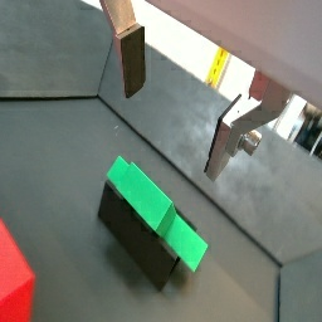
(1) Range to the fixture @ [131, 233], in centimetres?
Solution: 25.5
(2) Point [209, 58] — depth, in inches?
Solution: 24.1
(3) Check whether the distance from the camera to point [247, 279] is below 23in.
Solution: Yes.
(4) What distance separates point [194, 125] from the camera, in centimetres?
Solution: 49.9
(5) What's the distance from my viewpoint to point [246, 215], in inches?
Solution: 16.5
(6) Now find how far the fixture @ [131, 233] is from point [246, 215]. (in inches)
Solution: 10.9
